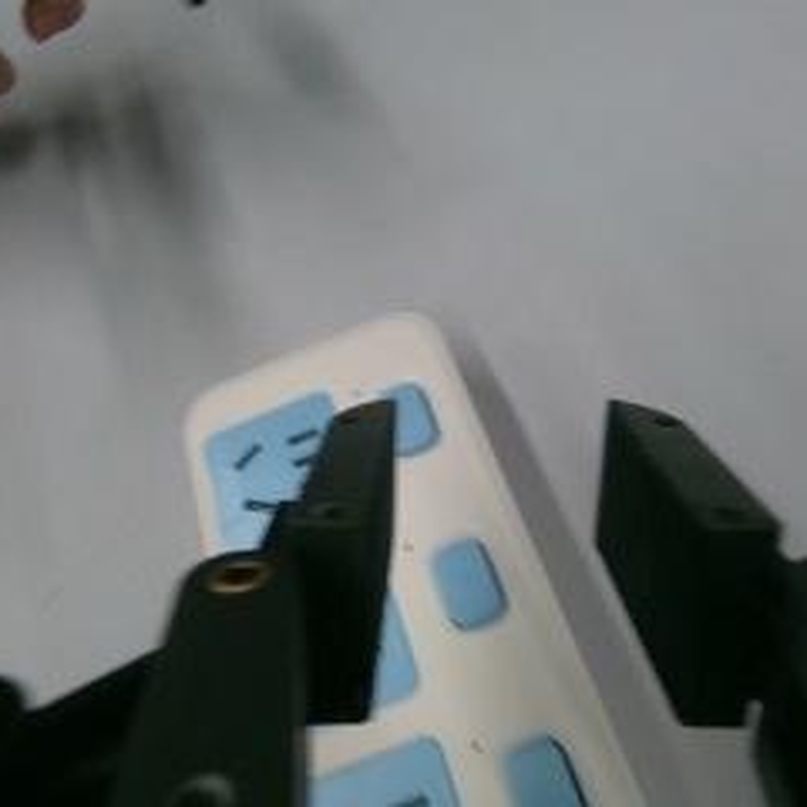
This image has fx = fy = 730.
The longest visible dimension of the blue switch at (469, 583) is 1.8 centimeters.
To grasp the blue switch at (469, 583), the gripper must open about 1.2 centimeters.
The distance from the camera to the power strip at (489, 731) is 13.9 centimeters.
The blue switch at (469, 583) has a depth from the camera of 15.3 centimeters.
